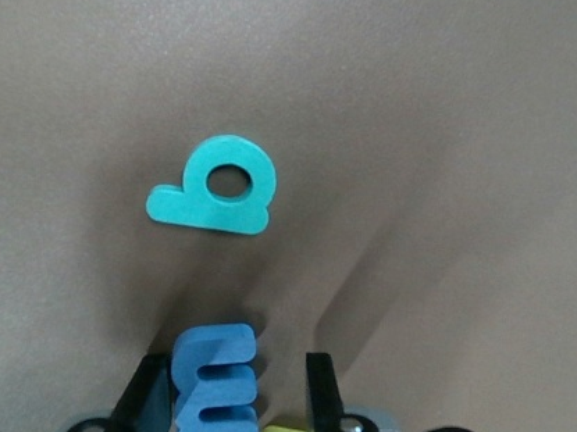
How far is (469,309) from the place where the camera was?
0.167 m

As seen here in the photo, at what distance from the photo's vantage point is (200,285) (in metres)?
0.152

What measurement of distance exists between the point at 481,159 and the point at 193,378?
0.101 meters

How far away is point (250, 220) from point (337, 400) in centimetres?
5.0

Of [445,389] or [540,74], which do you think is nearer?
[540,74]

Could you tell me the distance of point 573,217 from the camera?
6.43 inches

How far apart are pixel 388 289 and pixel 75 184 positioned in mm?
93

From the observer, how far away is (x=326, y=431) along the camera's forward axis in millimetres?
120

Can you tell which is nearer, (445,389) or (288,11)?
(288,11)

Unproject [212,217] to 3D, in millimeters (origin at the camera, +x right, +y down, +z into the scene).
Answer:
(-20, 0, 141)

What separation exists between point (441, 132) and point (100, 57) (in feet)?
0.305

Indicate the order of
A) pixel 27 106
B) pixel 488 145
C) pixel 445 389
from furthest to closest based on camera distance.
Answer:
pixel 445 389, pixel 488 145, pixel 27 106

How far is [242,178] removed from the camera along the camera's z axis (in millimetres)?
145

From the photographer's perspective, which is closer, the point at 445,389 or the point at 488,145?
the point at 488,145

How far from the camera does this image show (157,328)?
154 mm

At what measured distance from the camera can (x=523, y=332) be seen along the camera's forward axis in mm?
172

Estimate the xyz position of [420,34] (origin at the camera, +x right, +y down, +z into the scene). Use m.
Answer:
(0.035, -0.049, 0.141)

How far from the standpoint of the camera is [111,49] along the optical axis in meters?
0.131

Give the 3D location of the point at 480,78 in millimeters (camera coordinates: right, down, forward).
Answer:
(53, -38, 147)

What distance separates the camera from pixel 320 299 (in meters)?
0.159

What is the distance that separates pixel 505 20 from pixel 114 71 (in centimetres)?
10.4

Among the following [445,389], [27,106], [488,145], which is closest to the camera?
[27,106]

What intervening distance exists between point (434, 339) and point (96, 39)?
129 mm
